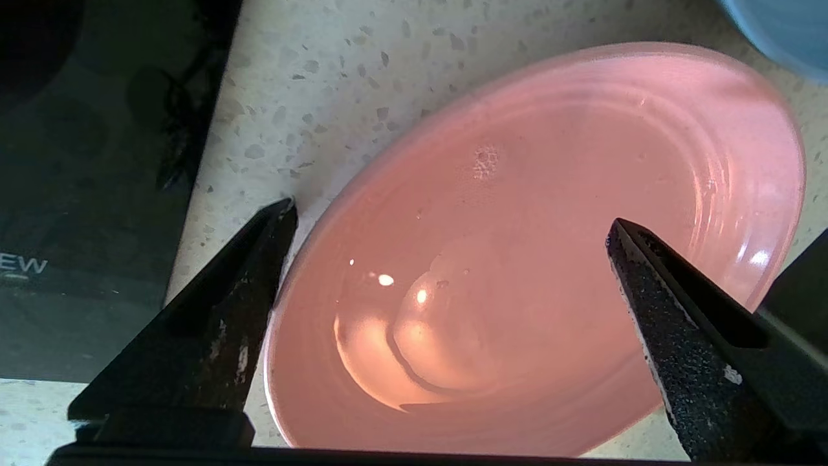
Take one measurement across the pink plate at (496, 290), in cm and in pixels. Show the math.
Physical size ≈ 19.3 cm
Edges: (274, 418), (792, 121)
Apparent size = √((792 - 274)² + (418 - 121)²) = 597 px
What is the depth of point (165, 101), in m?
0.101
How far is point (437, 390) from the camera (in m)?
0.178
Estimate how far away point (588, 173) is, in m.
0.148
